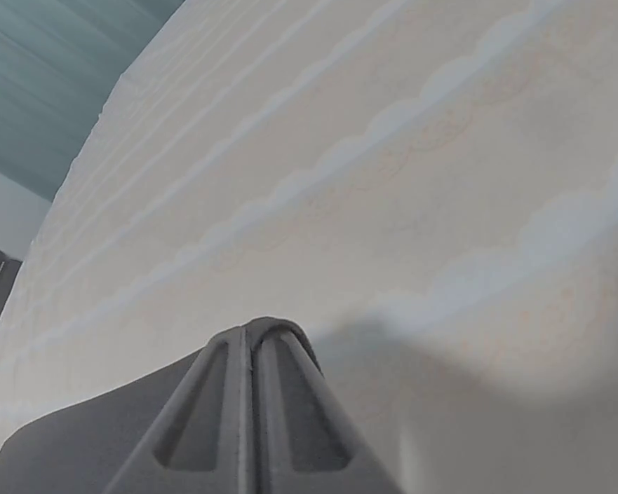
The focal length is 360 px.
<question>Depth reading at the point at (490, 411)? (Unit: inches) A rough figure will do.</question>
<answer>Around 4 in.</answer>
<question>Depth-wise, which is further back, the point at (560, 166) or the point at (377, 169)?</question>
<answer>The point at (377, 169) is the more distant one.</answer>
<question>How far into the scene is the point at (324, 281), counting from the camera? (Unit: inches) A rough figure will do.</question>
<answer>About 6 in from the camera.</answer>
